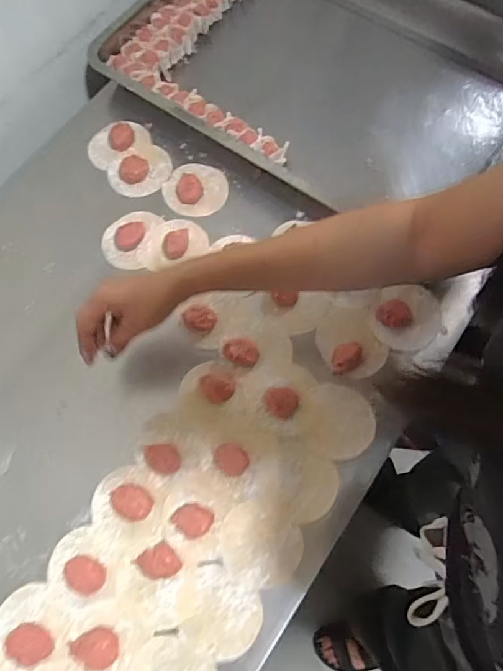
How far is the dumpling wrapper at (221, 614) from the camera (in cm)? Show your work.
Endpoints: (244, 577), (213, 662)
Actual span ≈ 8.9 cm
Span in the image = √((244 - 213)² + (662 - 577)²) = 90 px
Focal length ≈ 490 px
Depth = focal length × actual span / span in the image = 490 × 8.9 / 90 = 48.5 cm
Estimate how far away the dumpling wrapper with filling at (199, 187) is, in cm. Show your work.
Endpoints: (161, 190), (228, 190)
Actual span ≈ 9.0 cm
Span in the image = 228 - 161 = 67 px
Depth = focal length × actual span / span in the image = 490 × 9.0 / 67 = 65.8 cm
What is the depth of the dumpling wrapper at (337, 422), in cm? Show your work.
Endpoints: (339, 385), (339, 462)
Actual span ≈ 8.5 cm
Span in the image = 462 - 385 = 77 px
Depth = focal length × actual span / span in the image = 490 × 8.5 / 77 = 54.1 cm
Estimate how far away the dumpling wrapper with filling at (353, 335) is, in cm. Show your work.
Endpoints: (334, 310), (371, 376)
Actual span ≈ 8.8 cm
Span in the image = √((371 - 334)² + (376 - 310)²) = 76 px
Depth = focal length × actual span / span in the image = 490 × 8.8 / 76 = 56.7 cm
